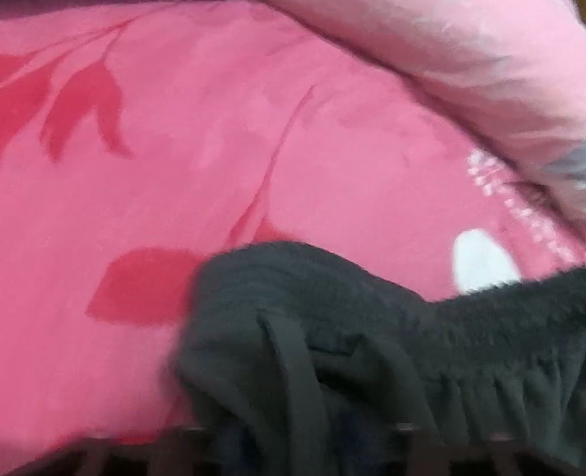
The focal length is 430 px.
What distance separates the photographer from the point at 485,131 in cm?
39.2

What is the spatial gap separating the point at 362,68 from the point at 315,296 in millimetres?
267

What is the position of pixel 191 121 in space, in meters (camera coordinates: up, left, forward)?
(0.065, 0.055, 0.229)

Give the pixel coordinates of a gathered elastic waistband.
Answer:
(497, 350)

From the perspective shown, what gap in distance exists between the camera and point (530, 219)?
1.366 feet

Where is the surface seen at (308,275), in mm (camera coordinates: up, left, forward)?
(-14, -6, 168)

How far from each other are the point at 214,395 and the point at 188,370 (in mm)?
14

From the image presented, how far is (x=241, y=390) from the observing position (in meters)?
0.133

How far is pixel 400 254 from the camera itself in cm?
26.4

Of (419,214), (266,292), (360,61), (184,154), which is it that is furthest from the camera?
(360,61)

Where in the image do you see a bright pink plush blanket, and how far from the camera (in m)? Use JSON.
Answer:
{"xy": [63, 258], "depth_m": 0.157}

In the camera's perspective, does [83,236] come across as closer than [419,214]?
Yes

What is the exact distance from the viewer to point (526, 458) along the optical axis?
0.242 feet

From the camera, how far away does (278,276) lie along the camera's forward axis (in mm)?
166

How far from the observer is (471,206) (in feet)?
1.141

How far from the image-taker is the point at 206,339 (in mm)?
147

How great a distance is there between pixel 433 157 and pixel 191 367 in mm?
283

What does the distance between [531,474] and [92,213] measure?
0.181 m

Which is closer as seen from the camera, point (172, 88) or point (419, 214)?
point (172, 88)
